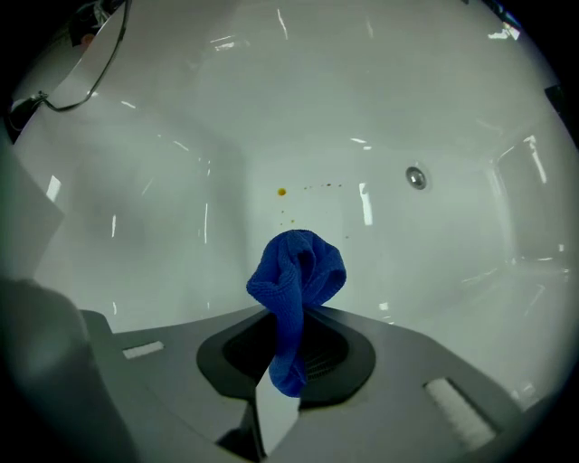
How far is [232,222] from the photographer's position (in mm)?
292

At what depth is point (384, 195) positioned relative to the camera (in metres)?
0.27

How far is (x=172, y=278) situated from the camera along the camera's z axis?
0.25 meters

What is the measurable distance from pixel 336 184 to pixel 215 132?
0.33 m

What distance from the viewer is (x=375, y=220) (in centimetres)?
26.4

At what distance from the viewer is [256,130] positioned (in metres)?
0.30

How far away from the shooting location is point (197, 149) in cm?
27.9

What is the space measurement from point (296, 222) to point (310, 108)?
0.31 metres

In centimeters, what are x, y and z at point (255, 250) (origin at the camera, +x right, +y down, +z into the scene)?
(-7.1, 3.8, 28.1)

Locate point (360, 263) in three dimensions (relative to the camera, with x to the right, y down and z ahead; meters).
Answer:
(0.145, 0.062, 0.255)

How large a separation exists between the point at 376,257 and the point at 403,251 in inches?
2.78

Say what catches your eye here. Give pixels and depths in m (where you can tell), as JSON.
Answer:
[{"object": "orange-brown spots", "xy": [280, 191], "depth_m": 0.295}, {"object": "round metal fitting", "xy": [416, 176]}, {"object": "blue cloth", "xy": [299, 263]}]

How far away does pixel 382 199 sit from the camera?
0.883ft

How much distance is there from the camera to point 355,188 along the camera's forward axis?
0.28m

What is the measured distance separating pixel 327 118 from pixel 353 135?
84 mm
